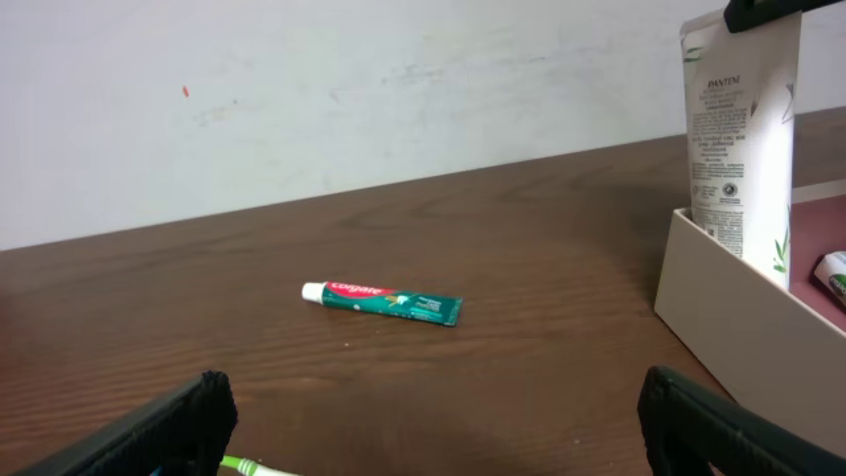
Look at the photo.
Q: In the image from the wrist camera, what shift lines the gripper up on the white tube at (742, 64)?
A: Right by 172 mm; up by 56 mm
Q: How far does the TCP still need to travel forward to reach the level of the white tube at (742, 64)?
A: Approx. 179 mm
